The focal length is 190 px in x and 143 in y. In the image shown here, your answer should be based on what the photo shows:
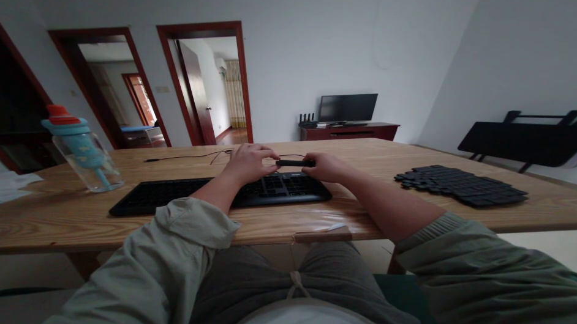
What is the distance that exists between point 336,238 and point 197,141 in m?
2.943

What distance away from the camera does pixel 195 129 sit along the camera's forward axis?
2.747 meters

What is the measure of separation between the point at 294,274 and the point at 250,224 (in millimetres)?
266

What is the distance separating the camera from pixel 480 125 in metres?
2.315

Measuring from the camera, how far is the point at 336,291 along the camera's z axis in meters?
0.367

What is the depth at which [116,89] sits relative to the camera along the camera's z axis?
16.807 feet

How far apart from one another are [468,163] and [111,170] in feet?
3.071

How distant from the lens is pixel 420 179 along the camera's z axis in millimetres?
469

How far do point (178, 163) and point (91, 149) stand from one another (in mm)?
252

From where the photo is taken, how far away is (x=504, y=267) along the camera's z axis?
7.60 inches

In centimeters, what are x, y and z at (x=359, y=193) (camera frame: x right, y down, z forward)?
(11.3, 7.1, 32.2)

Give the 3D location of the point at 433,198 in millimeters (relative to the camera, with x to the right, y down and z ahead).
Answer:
(273, 96, 394)

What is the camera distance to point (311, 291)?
35.6cm

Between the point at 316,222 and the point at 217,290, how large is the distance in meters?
0.319

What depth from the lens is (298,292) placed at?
348mm

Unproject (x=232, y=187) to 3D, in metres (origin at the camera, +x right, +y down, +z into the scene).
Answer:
(-0.097, 0.059, 0.309)

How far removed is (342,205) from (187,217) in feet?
0.897

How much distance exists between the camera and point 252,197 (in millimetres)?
361
